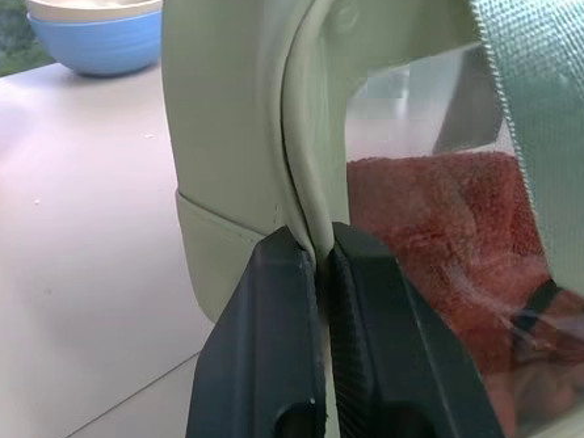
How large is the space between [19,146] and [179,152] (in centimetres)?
27.9

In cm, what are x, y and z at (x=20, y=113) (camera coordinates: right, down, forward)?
(-21.6, -8.4, 39.5)

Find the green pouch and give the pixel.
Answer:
(236, 85)

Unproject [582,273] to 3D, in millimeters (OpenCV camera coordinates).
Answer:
(55, 10, 100)

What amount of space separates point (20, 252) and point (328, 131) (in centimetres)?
22.6

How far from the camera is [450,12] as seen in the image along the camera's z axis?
0.303 feet

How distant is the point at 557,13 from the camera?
85 millimetres

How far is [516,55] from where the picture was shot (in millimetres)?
86

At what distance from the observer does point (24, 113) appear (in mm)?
395

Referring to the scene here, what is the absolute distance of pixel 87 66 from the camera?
1.423 feet

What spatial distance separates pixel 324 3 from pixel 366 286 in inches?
1.71

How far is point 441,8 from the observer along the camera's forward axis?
92 mm

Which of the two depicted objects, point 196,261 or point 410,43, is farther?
point 196,261

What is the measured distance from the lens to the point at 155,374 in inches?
7.67

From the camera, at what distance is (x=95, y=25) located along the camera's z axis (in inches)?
15.87

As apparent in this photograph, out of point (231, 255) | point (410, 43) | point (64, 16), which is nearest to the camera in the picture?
point (410, 43)

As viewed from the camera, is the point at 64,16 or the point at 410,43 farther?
the point at 64,16
